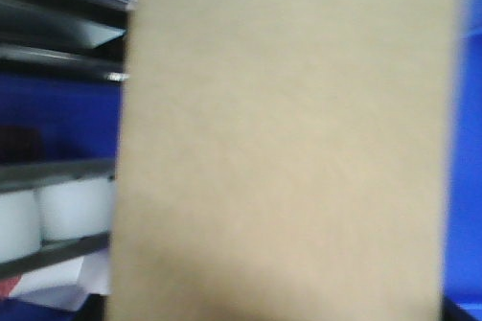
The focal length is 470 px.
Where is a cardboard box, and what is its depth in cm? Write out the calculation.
Position in the image: (280, 171)
Edges: (116, 198), (443, 220)
Size in the image = √((443 - 116)² + (220 - 198)²) = 328 px
Physical size ≈ 5.4 cm
Depth = focal length × physical size / size in the image = 470 × 5.4 / 328 = 7.7 cm
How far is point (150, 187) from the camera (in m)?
0.080
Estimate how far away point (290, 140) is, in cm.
7.7
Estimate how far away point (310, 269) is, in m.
0.077
